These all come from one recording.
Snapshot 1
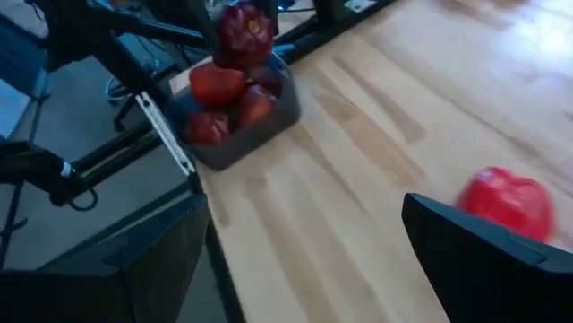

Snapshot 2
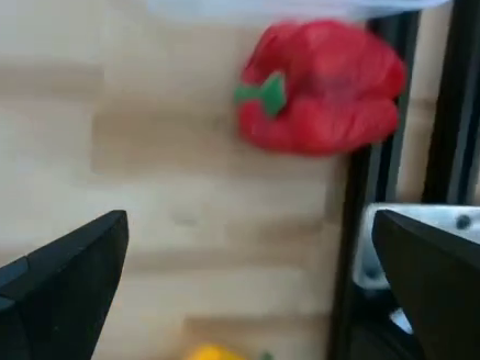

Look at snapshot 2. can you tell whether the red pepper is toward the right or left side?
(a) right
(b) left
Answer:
(a) right
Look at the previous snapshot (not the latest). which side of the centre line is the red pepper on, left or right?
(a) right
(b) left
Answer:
(a) right
